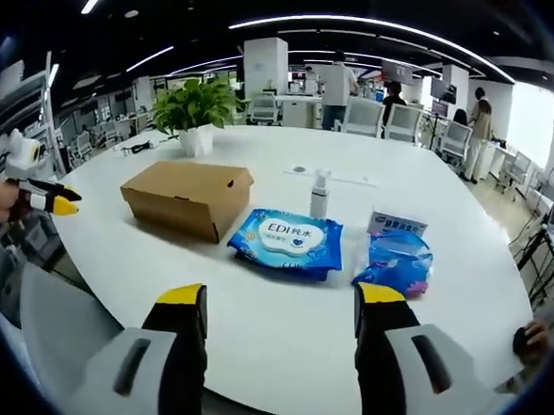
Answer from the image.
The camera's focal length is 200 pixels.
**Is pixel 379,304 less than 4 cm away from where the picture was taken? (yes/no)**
no

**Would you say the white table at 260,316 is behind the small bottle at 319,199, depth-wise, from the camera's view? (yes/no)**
no

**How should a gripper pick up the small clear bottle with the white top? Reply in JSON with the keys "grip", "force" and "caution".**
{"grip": "close the jaws around the sides of the body", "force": "gentle", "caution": "keep it upright and avoid pressing the top"}

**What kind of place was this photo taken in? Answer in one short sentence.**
It was taken in an open-plan office.

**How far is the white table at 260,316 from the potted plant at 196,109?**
67.6 cm

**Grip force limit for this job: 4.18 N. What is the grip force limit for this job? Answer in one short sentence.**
The grip force limit is 4.18 N.

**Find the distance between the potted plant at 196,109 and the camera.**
61.1 cm

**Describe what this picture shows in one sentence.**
A pair of yellow-tipped gripper jaws face a white table holding a brown cardboard box, a potted plant, a small bottle and blue packages, with people and chairs in the background.

